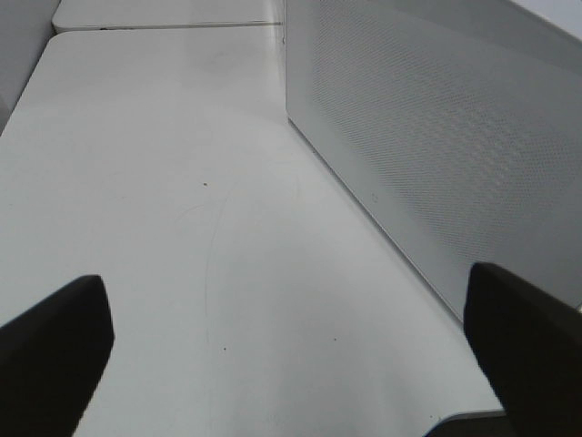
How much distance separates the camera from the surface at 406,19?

I'd say 11.7in.

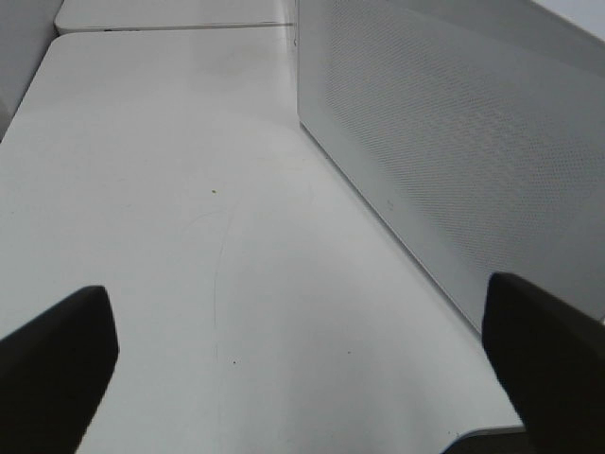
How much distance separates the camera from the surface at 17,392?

I'd say 3.2in.

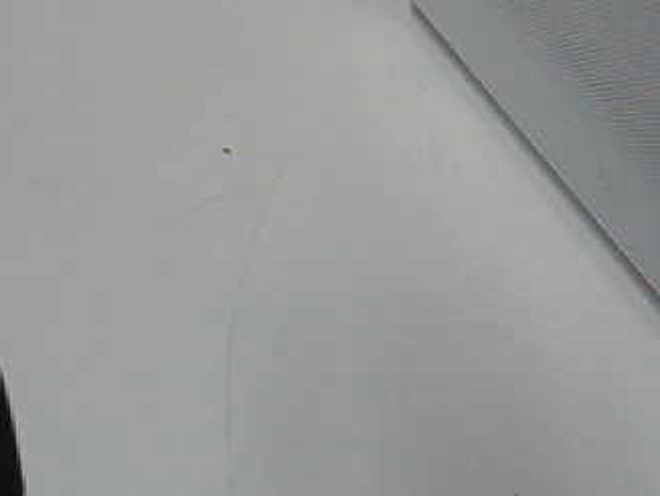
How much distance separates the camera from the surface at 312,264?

I'd say 17.7in.

